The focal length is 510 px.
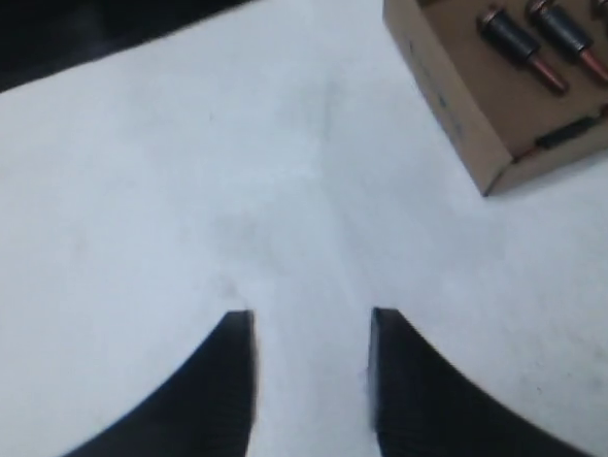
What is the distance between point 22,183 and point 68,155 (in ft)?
0.123

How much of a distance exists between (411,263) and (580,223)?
11.5 cm

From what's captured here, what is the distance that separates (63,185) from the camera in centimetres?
37.1

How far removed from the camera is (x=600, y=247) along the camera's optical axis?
330 mm

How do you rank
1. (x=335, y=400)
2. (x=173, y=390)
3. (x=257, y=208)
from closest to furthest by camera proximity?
(x=173, y=390)
(x=335, y=400)
(x=257, y=208)

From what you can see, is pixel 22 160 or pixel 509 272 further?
pixel 22 160

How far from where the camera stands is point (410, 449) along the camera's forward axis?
0.086 metres

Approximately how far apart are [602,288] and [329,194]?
7.18 inches

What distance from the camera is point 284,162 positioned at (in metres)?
0.366

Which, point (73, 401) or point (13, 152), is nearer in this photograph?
point (73, 401)

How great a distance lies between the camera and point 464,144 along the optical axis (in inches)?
13.11

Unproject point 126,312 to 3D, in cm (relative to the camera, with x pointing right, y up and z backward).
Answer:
(-11.5, -5.4, -33.5)

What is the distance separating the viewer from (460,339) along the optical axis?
316mm

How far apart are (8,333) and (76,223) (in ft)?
0.266

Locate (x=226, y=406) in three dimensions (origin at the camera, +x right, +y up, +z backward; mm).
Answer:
(-13, -30, -88)

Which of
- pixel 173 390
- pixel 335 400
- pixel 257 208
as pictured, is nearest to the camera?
pixel 173 390

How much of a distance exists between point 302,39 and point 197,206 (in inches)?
6.34

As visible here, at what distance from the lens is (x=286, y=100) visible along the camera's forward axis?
1.259 ft

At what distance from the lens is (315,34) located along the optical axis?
1.322ft

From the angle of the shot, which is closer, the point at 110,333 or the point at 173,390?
the point at 173,390

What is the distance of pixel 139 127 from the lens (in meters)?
0.384

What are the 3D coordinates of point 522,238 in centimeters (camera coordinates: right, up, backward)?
(14.4, -0.7, -33.5)

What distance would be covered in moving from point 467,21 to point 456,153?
117 millimetres
